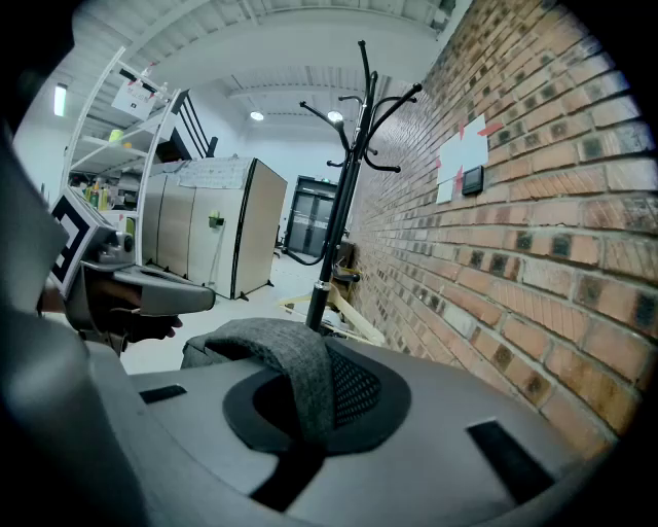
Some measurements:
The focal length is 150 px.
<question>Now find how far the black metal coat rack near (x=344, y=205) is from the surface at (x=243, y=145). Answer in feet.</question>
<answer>18.7 feet</answer>
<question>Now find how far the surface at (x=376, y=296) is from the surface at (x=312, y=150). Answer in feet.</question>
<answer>16.5 feet</answer>
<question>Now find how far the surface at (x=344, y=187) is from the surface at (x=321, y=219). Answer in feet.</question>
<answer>14.9 feet</answer>
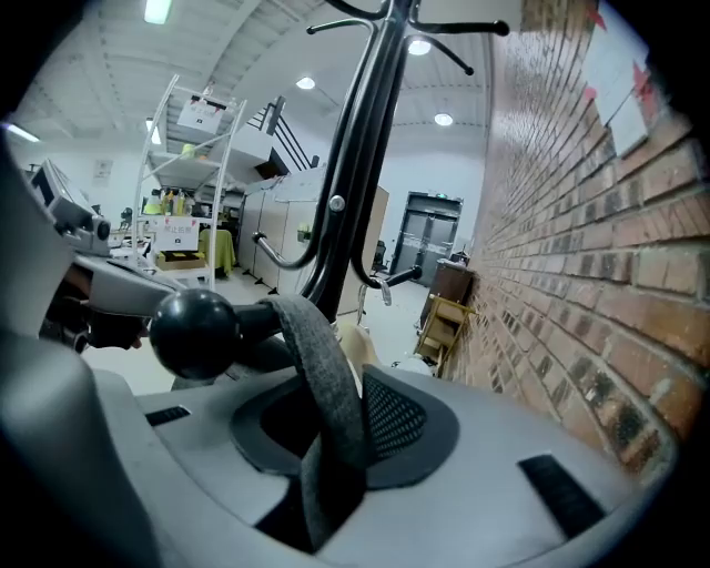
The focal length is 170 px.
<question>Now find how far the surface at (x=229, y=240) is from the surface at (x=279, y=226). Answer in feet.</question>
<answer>2.8 feet</answer>
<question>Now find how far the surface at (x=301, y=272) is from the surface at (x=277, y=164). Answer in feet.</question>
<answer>8.5 feet</answer>
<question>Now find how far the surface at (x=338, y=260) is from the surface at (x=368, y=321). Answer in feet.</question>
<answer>7.0 feet</answer>
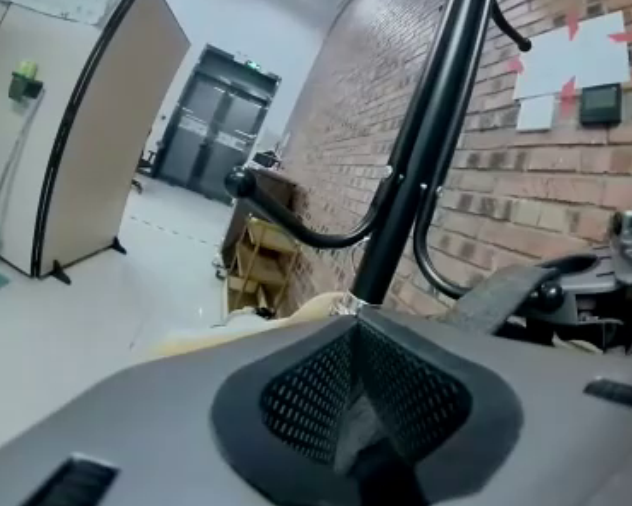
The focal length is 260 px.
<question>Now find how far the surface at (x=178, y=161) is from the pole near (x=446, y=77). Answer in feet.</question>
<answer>15.3 feet</answer>
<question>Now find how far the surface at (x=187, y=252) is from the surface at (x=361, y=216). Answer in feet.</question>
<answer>6.2 feet</answer>
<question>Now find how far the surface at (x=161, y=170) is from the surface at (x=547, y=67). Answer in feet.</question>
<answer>15.9 feet</answer>
